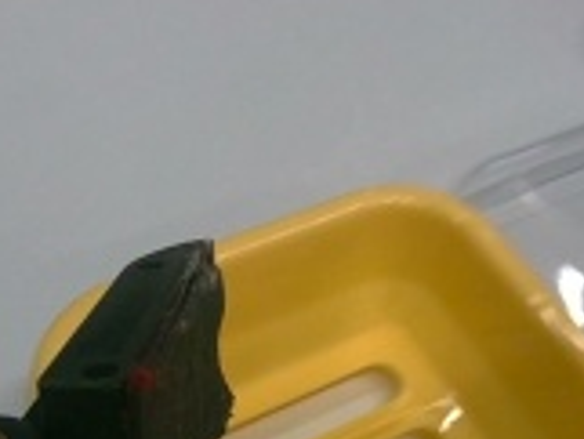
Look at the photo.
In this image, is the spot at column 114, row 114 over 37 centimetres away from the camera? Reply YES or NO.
NO
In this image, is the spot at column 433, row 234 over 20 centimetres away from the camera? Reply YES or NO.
NO
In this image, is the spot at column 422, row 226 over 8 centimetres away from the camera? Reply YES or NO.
YES
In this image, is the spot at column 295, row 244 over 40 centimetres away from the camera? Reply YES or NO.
NO
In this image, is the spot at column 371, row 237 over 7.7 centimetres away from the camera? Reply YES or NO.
YES
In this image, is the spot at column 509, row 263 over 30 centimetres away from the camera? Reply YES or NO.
NO
